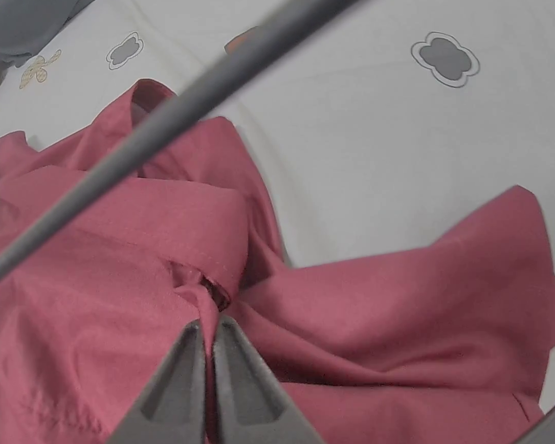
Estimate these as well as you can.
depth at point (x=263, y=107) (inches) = 6.1
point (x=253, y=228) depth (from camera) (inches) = 4.9
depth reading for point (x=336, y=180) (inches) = 5.5
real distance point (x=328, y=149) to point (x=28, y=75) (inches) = 16.0
